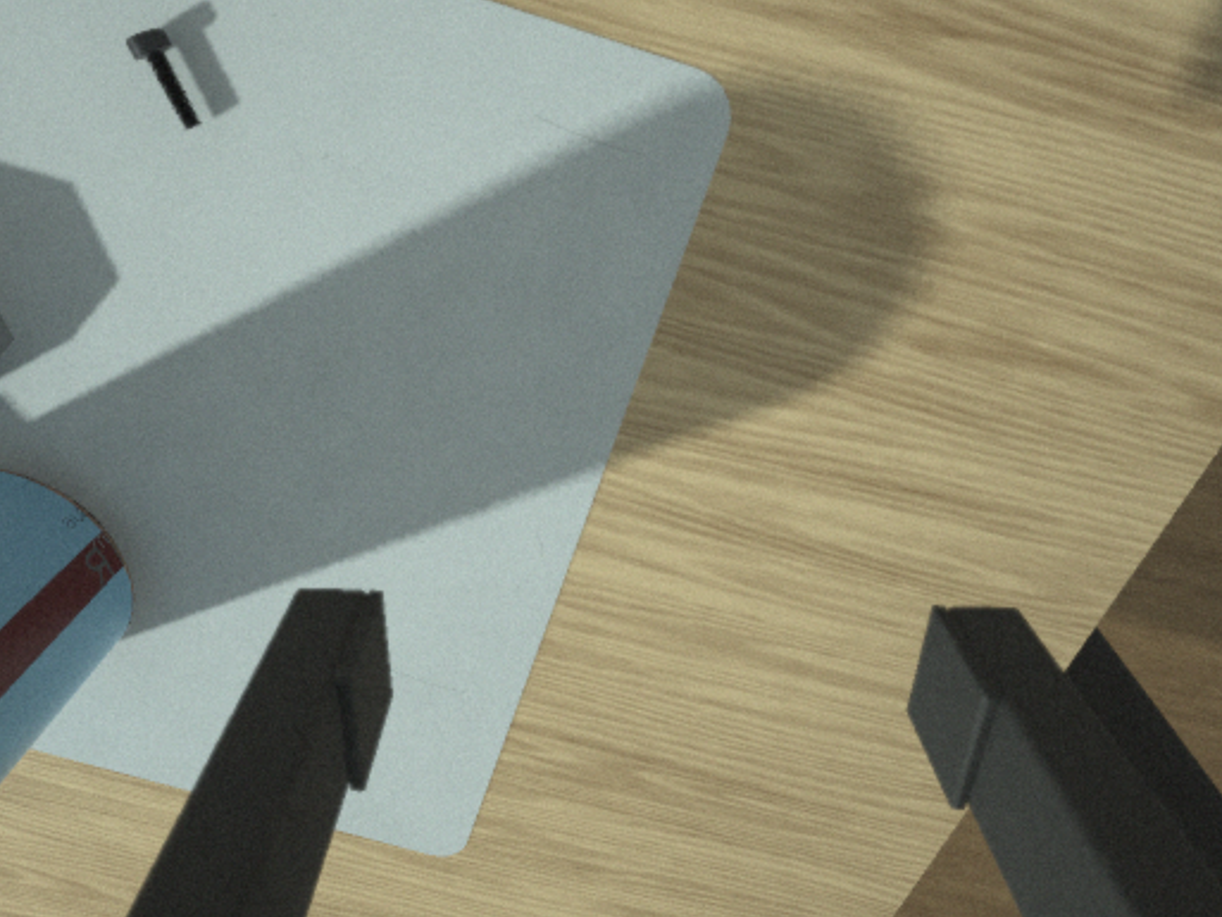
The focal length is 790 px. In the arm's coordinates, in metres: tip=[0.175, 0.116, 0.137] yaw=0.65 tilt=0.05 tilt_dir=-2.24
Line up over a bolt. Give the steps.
Bolt: at (163, 70)
Going straight down, the gripper lands at: (646, 379)
Error right in the image ≈ -0.099 m
Error up in the image ≈ 0.065 m
Image right, in the arm's axes = (cos(yaw), sin(yaw)) = (cos(0.65), sin(0.65)) = (0.796, 0.605)
Image up, in the arm's axes = (-sin(yaw), cos(yaw)) = (-0.605, 0.796)
Move = error right · image right + error up · image up = -0.099 · (0.796, 0.605) + 0.065 · (-0.605, 0.796) = (-0.118, -0.008) m
Goal = tip + move = (0.175, 0.116) + (-0.118, -0.008) = (0.057, 0.108) m
Distance to move = √((-0.118)² + (-0.008)²) = 0.118 m
Lined up already (within 0.02 m)? 0.118 ≥ 0.02, so no
